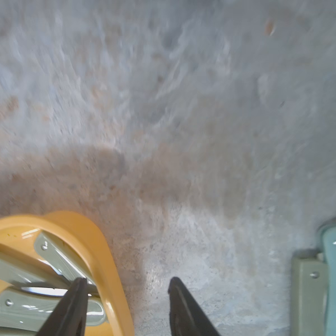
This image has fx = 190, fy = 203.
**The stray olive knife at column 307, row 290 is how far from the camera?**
16.9 centimetres

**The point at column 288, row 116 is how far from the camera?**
17.6 centimetres

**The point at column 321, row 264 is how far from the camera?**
17.1 centimetres

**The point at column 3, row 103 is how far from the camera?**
15.2 centimetres

